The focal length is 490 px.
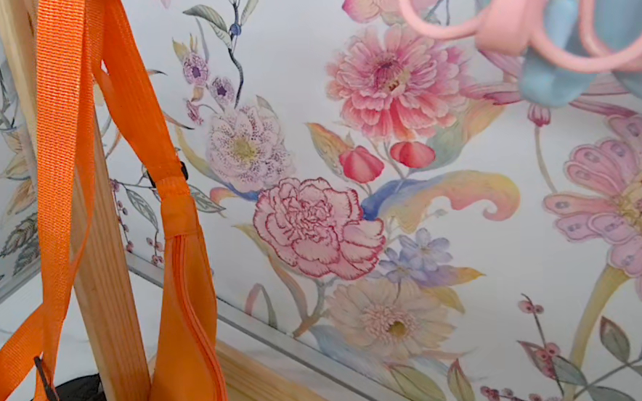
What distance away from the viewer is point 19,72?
0.817ft

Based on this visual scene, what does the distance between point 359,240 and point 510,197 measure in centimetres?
15.2

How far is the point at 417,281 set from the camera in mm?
554

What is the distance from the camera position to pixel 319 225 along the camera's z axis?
571 millimetres

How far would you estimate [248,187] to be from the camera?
58.6 centimetres

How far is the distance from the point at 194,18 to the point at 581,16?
16.43 inches

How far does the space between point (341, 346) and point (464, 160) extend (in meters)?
0.280

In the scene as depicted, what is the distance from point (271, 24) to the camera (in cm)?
47.1

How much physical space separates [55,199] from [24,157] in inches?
21.01

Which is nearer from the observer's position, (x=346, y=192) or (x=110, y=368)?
(x=110, y=368)

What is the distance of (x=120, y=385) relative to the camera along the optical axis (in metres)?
0.420

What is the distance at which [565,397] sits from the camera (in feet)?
1.816

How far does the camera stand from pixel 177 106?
1.865 feet

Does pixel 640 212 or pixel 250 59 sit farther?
pixel 250 59

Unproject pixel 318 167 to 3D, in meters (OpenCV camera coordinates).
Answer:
(-0.007, -0.033, 0.534)

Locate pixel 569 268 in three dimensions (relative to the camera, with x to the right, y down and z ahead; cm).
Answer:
(20.5, 5.4, 49.1)

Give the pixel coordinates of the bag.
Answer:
[178, 369]

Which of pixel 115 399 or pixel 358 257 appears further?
pixel 358 257
